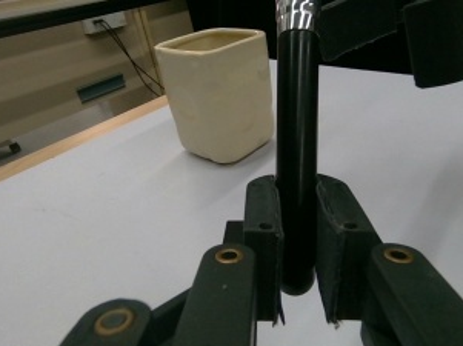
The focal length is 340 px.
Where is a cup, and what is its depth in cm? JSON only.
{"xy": [213, 60], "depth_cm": 26.2}
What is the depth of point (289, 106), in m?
0.08
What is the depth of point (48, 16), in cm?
94.3
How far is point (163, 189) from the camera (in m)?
0.30
